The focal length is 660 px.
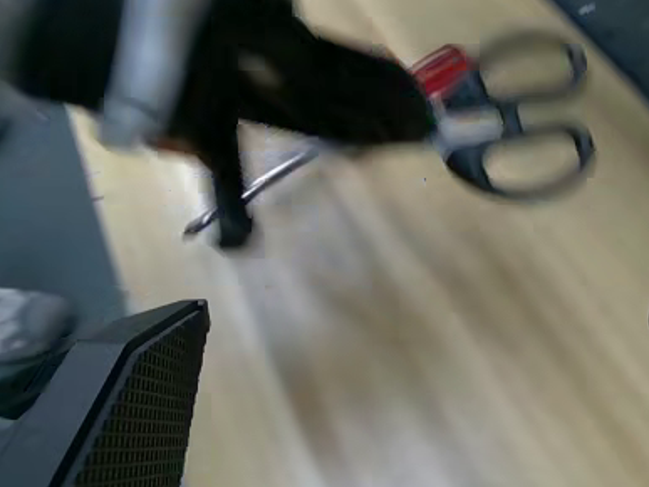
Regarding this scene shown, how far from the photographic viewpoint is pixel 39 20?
175mm

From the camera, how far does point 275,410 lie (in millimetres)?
288

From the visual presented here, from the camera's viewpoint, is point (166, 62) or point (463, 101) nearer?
point (166, 62)

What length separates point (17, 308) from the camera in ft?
3.568

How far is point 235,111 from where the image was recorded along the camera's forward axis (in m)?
0.207

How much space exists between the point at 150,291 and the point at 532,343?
18.4 centimetres

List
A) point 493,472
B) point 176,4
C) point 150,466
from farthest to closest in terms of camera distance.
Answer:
point 493,472, point 176,4, point 150,466

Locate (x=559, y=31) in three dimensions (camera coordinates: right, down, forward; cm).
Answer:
(13.4, -12.1, 37.1)

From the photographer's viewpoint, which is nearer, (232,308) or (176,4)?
(176,4)

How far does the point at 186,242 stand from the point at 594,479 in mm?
219

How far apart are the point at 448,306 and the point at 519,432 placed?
0.063m

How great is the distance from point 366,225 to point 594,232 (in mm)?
108

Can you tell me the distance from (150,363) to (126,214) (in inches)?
11.52

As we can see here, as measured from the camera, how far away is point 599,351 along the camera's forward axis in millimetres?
274

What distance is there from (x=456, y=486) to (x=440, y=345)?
60 mm

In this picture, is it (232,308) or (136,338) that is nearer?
(136,338)

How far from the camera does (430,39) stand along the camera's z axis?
15.10 inches

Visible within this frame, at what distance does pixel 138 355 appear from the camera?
0.078m

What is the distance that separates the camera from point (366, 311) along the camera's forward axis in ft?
0.996

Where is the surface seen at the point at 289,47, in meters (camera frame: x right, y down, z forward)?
(-0.010, -0.058, 0.197)

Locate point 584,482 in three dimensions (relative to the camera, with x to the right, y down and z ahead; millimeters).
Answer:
(102, 94, 250)

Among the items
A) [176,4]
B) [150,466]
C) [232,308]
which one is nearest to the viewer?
[150,466]

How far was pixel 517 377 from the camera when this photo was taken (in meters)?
0.275
